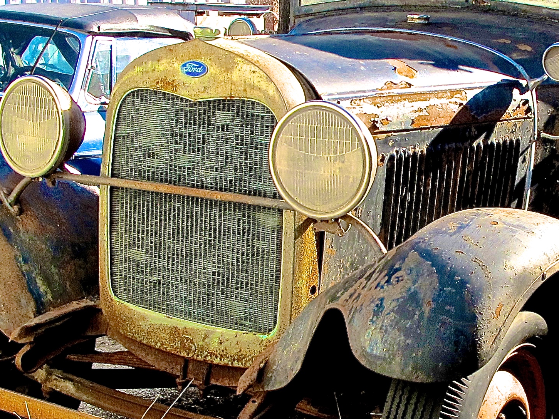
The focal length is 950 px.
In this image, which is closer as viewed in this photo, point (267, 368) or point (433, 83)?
point (267, 368)

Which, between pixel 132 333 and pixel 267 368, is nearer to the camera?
pixel 267 368

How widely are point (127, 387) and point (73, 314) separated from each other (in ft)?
1.07

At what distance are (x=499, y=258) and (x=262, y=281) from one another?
2.06 feet

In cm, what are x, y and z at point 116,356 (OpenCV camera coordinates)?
(-48, 44, 285)

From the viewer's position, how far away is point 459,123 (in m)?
2.75

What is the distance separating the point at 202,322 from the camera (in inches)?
101

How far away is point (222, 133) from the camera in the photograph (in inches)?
98.1

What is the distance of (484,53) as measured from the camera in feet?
10.0

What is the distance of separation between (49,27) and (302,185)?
3.21 m

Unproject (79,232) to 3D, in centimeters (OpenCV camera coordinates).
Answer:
(-63, 7, 301)

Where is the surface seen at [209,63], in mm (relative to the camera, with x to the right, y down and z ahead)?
(-183, -382, 2491)

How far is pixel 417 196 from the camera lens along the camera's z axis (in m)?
2.71

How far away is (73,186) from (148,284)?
64 cm

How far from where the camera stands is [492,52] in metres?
3.05

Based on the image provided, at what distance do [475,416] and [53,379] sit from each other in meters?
1.24

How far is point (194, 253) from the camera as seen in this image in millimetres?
2577

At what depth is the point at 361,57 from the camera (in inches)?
111

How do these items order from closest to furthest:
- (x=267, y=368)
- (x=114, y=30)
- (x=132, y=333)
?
1. (x=267, y=368)
2. (x=132, y=333)
3. (x=114, y=30)

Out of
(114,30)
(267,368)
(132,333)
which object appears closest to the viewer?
(267,368)

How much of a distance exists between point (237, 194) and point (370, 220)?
0.37 metres

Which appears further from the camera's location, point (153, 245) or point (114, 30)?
point (114, 30)

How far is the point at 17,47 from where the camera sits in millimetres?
5093
